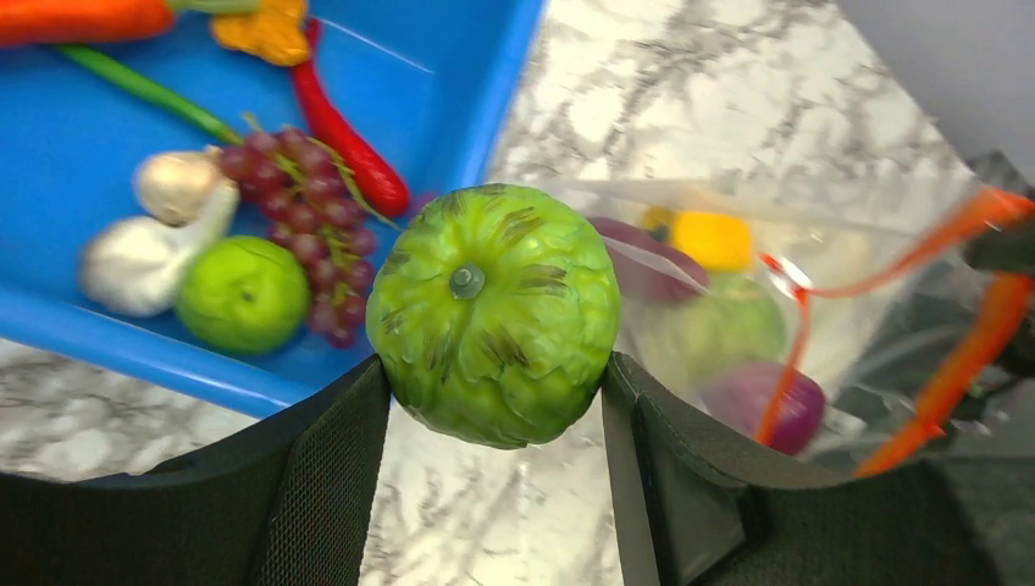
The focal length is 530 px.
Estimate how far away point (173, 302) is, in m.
0.290
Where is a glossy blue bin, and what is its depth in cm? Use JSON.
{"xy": [419, 57], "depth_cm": 39.8}
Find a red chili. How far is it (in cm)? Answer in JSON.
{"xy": [378, 182], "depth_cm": 34.2}
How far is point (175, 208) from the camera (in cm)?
28.9
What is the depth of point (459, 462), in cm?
35.0
